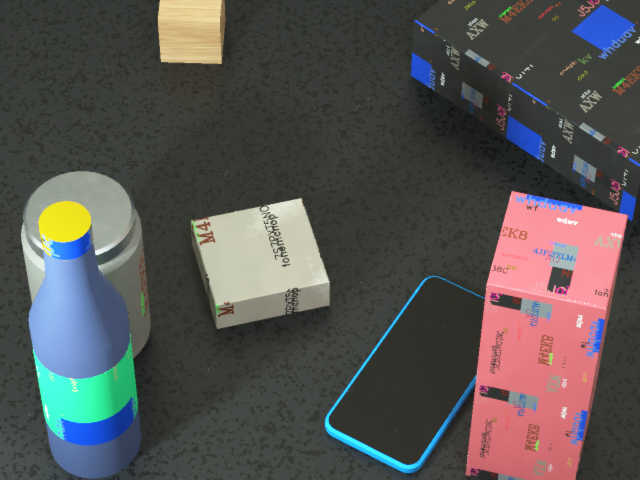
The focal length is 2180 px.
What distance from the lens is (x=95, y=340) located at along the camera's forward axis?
1.298 m

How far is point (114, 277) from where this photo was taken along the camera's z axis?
138.1cm

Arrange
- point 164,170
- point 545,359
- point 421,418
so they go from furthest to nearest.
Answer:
point 164,170
point 421,418
point 545,359

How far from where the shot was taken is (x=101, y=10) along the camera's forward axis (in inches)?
65.55

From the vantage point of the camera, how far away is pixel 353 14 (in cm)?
166.4

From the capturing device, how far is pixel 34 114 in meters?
1.600

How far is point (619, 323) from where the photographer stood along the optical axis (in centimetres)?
148.8

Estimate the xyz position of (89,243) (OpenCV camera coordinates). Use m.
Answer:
(-0.132, 0.002, 1.252)

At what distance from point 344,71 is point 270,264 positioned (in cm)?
21.1

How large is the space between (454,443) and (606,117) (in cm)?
26.3

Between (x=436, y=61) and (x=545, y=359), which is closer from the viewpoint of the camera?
(x=545, y=359)

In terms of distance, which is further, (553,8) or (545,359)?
(553,8)

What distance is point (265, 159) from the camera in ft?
5.169

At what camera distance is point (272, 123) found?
1.596 metres

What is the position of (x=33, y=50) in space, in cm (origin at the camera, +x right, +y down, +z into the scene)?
(-21.6, -14.3, 163.9)

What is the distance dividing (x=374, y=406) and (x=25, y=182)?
12.42 inches

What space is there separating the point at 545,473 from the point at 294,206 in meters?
0.267

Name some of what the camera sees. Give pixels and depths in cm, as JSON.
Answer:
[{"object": "box", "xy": [260, 263], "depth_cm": 148.2}]
